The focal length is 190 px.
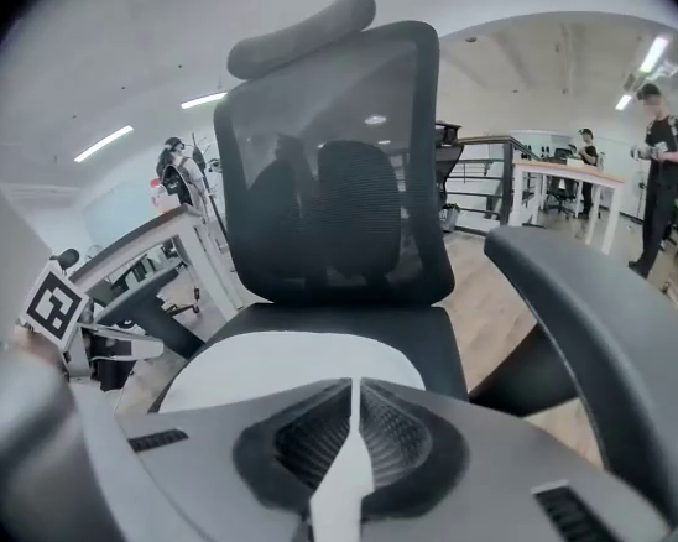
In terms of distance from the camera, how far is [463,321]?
785 millimetres

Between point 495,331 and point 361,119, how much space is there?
0.954 metres

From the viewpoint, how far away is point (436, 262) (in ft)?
0.937

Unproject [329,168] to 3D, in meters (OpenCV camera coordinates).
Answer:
(-0.018, -0.176, 0.306)

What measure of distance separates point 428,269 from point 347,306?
7.12 inches

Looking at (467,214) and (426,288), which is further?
(467,214)

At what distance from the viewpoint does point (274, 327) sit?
0.369 m

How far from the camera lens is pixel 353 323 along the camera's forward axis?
1.106 ft

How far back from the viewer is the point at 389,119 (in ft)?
0.823

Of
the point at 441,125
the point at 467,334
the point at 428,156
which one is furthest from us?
the point at 441,125

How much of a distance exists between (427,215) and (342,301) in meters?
0.231

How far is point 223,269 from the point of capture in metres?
1.271

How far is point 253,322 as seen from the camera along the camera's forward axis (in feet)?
1.295

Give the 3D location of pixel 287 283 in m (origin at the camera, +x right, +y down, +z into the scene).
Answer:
(-0.114, 0.028, 0.409)

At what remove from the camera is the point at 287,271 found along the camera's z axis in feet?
1.298

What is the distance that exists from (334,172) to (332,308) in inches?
10.39

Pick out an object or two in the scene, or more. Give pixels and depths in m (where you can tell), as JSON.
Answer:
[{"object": "cushion", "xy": [277, 361]}, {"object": "backrest", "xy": [327, 180], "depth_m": 0.312}]

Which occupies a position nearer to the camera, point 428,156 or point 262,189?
point 428,156
